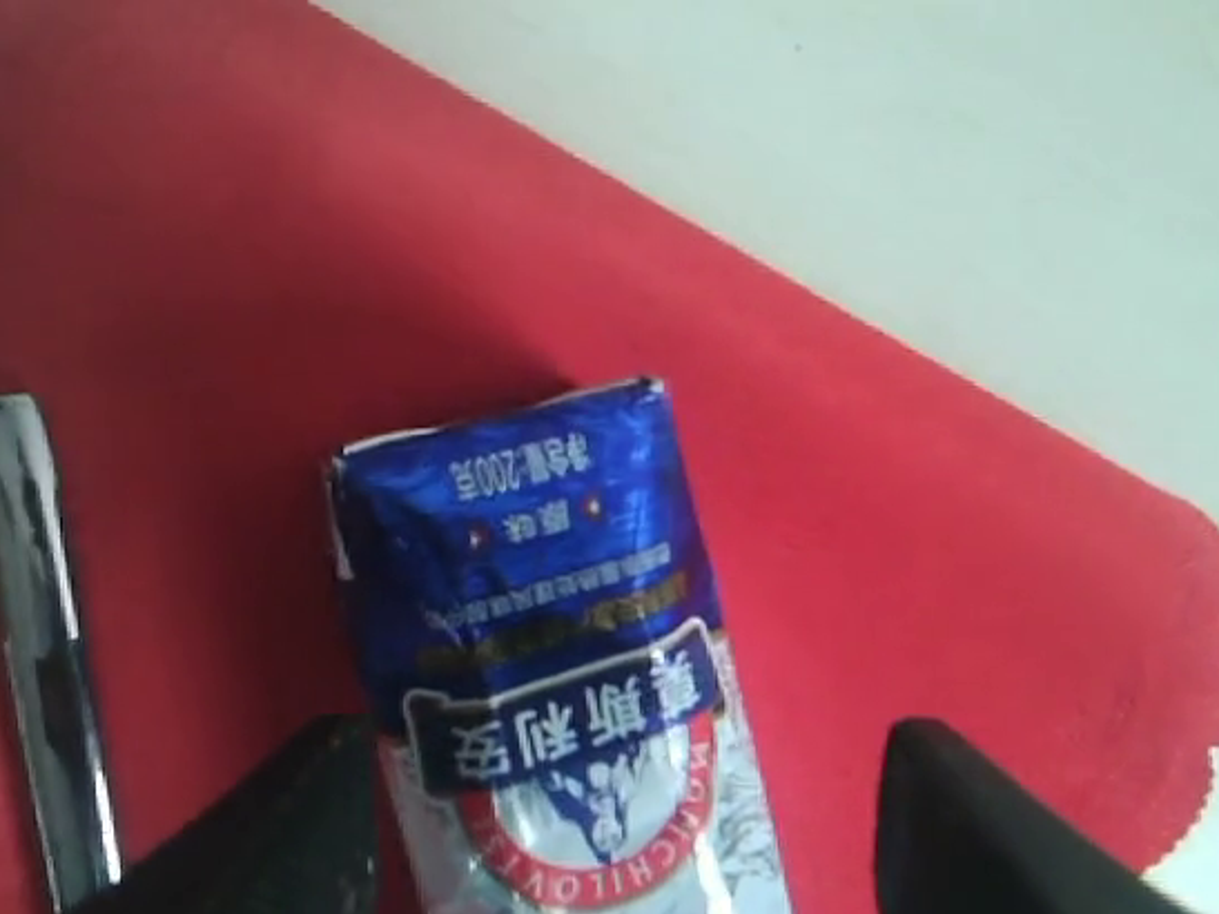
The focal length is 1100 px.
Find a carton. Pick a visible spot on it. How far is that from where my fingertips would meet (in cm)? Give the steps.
Where the fingertips would meet: at (619, 783), depth: about 12.0 cm
Carton: at (564, 672), depth: about 13.8 cm
Forward = object depth - fingertip depth = 13.8 - 12.0 = 1.8 cm
Right of the fingertips: about -0.7 cm
Down from the fingertips: about -0.9 cm
Straight-line distance = sqrt(forward^2 + right^2 + down^2) = sqrt(1.8^2 + (-0.7)^2 + (-0.9)^2) = 2.1 cm
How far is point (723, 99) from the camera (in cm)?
19.7
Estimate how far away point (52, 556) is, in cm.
15.9
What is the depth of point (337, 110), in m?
0.170
